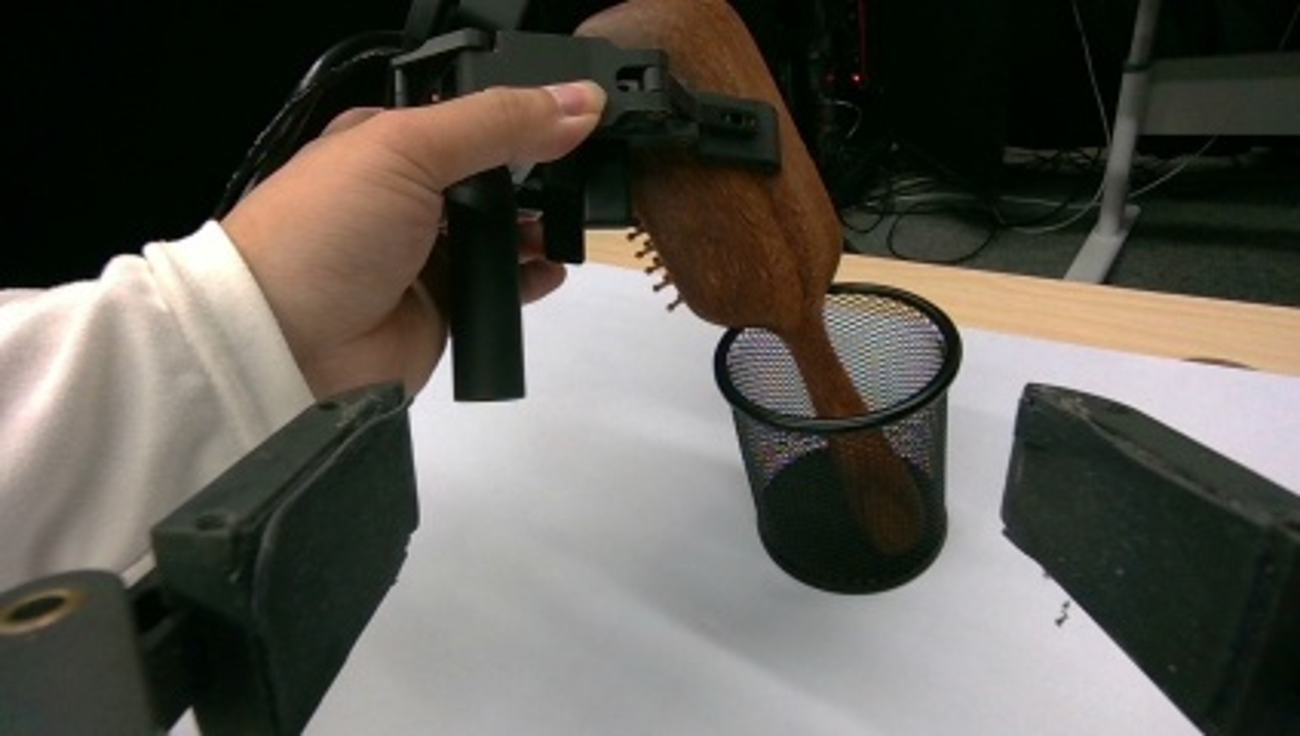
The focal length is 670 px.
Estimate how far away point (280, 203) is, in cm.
16.6
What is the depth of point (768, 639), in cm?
26.8
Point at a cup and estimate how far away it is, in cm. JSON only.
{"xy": [896, 338], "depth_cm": 26.9}
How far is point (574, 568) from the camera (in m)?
0.321
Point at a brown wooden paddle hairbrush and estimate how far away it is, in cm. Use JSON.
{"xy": [743, 225], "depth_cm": 24.2}
